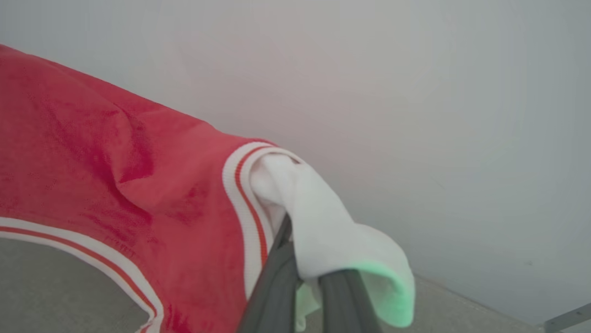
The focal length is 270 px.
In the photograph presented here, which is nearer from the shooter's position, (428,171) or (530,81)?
(530,81)

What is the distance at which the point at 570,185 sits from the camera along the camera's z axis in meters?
0.27

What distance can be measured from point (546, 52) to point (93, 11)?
46.6 centimetres

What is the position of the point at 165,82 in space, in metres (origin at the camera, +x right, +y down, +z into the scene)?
(-0.167, -0.108, 0.355)

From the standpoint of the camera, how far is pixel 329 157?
13.81 inches

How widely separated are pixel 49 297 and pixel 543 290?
1.943ft

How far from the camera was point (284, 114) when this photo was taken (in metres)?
0.33

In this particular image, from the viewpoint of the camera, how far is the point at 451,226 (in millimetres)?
360

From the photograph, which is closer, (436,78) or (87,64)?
(436,78)

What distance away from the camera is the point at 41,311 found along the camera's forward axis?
0.22 meters

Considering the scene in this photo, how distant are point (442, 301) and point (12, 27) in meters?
0.67

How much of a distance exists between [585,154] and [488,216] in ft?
0.39

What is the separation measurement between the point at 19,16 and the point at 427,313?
624 mm

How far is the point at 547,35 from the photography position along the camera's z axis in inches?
7.89

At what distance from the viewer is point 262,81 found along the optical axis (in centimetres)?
31.0

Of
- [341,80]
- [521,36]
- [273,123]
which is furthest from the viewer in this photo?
[273,123]

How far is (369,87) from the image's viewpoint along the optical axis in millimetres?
275

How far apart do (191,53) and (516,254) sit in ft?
1.60

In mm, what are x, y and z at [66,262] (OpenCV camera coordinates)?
(-209, 87, 253)

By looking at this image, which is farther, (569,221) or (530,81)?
(569,221)

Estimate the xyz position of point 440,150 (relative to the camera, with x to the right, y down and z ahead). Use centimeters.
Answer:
(15.8, -1.7, 29.5)

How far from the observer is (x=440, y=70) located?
0.24 metres

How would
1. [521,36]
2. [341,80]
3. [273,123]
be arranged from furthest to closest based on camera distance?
[273,123]
[341,80]
[521,36]
